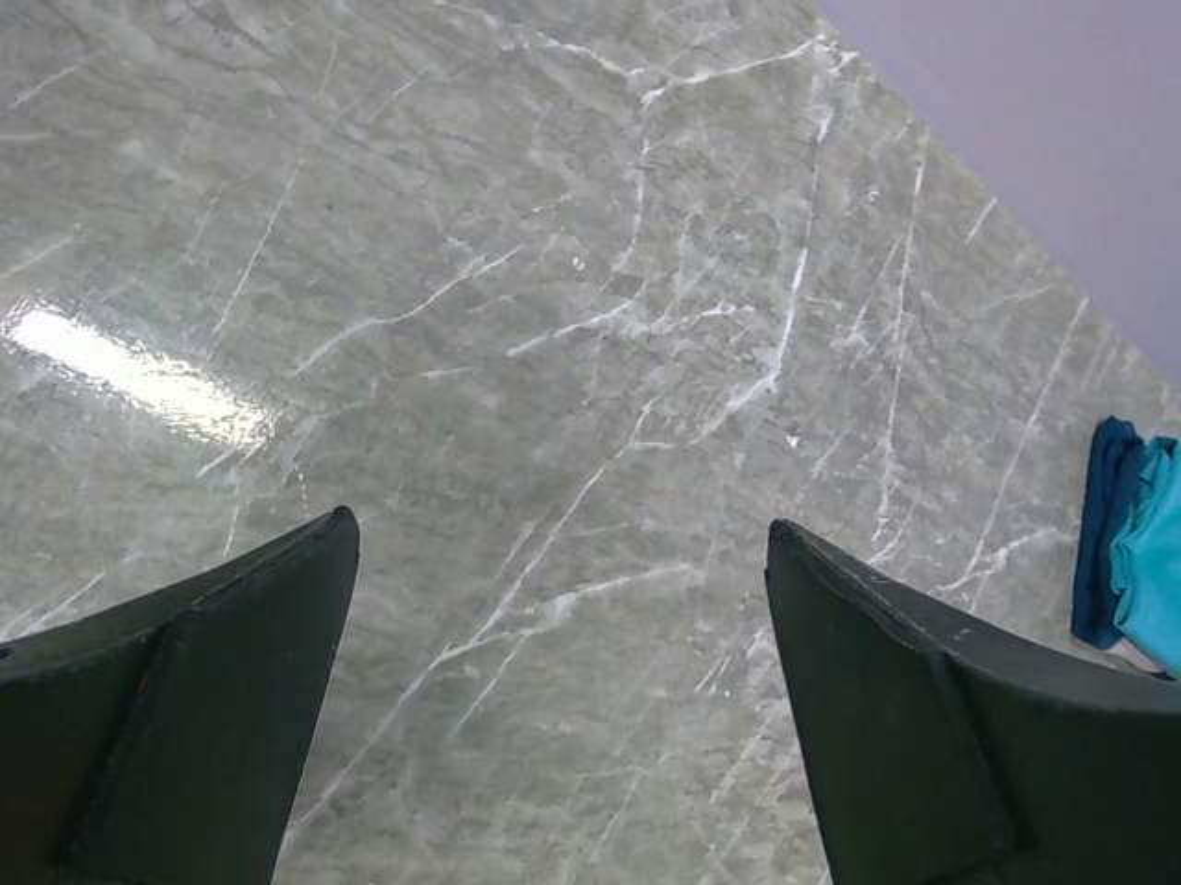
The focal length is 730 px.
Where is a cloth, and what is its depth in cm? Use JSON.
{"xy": [1117, 447], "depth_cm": 62.8}
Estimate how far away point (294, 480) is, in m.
0.310
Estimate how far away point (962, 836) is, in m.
0.073
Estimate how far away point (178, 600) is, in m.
0.096
